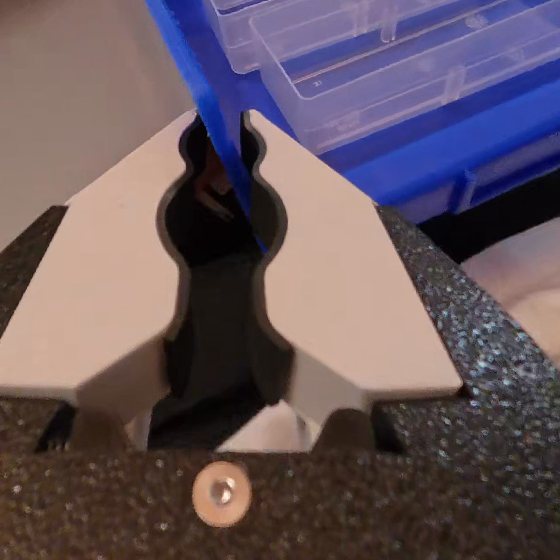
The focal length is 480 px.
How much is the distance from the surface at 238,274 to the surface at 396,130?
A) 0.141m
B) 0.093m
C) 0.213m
B)
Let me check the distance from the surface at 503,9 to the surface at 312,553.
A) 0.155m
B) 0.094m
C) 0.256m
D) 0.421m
C)
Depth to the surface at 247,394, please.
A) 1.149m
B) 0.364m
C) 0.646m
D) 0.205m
D)
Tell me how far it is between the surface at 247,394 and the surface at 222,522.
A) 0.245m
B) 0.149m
B)
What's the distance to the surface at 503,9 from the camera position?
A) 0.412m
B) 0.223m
B)
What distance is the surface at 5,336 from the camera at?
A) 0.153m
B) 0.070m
B)
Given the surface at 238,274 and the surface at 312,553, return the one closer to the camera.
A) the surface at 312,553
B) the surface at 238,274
A)
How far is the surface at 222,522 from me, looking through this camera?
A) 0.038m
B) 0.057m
B)
